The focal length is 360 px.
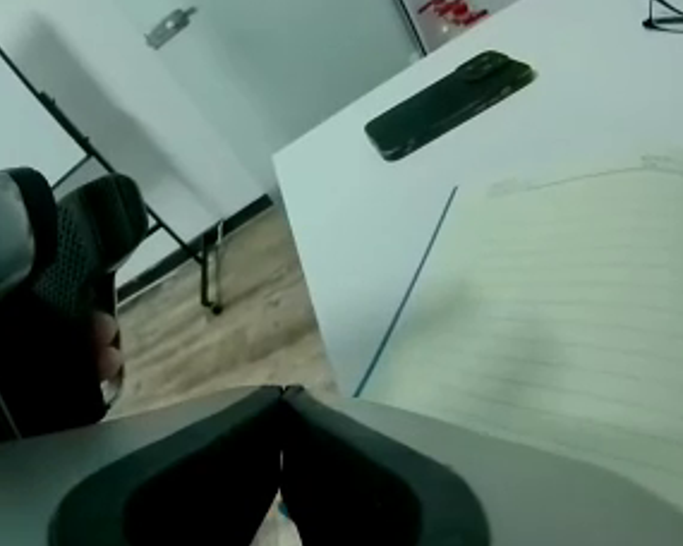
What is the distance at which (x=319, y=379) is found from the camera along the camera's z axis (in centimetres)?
114.8

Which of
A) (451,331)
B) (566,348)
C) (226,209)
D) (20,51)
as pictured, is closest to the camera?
(566,348)

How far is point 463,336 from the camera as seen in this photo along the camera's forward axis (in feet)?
0.569

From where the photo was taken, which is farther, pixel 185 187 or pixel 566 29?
pixel 185 187

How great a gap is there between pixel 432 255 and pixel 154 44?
135.4 cm

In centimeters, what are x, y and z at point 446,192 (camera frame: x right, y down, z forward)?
(7.1, -5.2, 23.6)

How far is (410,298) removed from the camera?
0.662 ft

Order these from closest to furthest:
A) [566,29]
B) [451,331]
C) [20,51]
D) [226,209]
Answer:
[451,331]
[566,29]
[20,51]
[226,209]

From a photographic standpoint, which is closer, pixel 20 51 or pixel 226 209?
pixel 20 51

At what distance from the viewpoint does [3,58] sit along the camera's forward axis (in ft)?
2.675

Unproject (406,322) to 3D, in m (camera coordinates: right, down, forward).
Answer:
(0.034, 0.026, 0.194)

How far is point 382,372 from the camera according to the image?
18.3 centimetres

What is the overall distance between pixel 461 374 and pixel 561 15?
0.373 metres

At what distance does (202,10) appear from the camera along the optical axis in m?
1.006

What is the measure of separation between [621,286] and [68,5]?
182.3cm

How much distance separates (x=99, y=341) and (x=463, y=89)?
1.036 feet

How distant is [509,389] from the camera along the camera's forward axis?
0.149 metres

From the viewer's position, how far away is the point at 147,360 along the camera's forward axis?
1.573 meters

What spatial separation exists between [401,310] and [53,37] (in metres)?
1.776

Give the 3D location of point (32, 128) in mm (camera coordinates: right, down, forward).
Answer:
(-1193, -521, 1021)

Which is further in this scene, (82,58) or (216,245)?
(216,245)

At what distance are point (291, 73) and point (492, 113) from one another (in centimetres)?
121.9

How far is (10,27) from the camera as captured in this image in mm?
922
